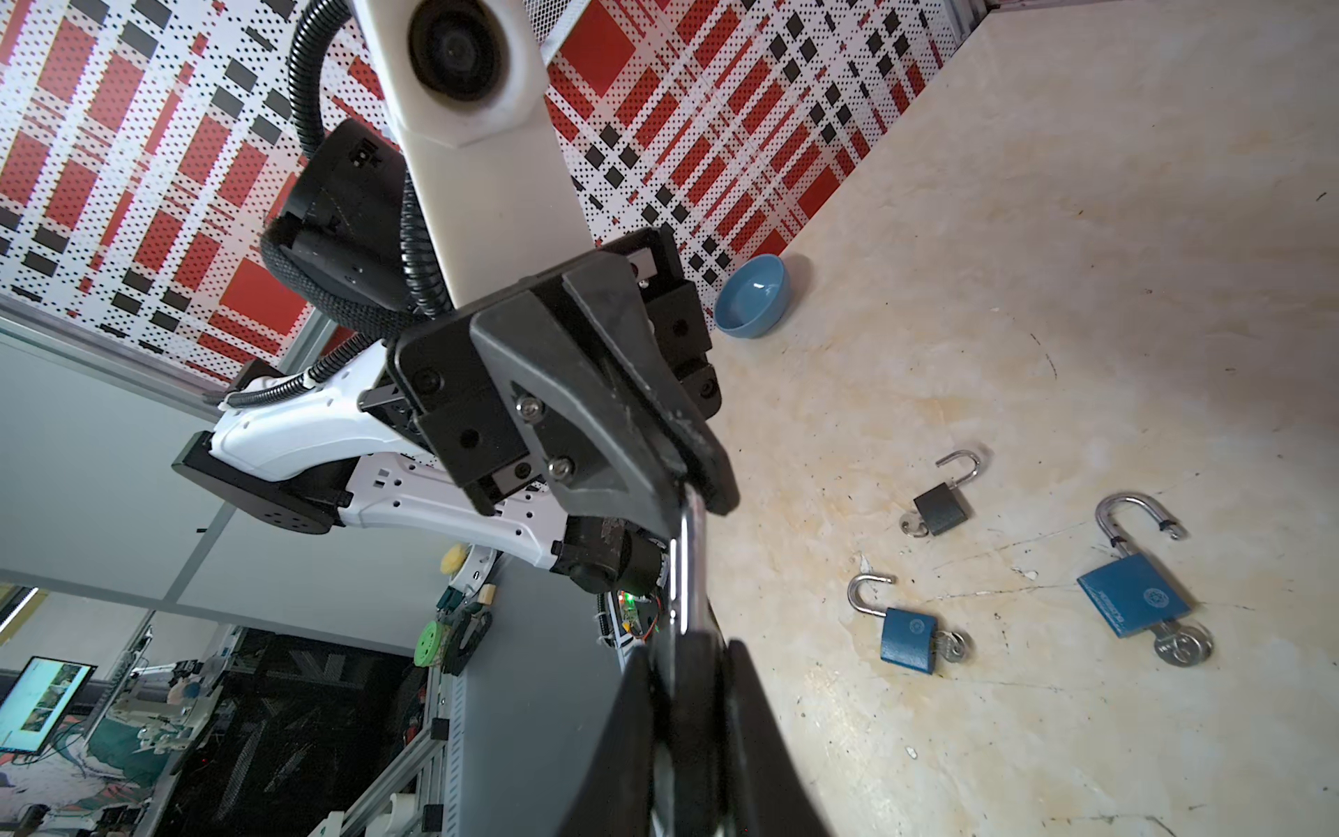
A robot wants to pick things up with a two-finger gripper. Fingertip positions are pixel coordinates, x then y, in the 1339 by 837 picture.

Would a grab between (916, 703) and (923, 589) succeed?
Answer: Yes

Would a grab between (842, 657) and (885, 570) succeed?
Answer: No

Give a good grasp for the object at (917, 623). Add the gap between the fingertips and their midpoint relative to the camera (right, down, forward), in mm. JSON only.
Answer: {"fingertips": [[870, 630], [954, 652]], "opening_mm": 62, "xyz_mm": [175, 165, 356]}

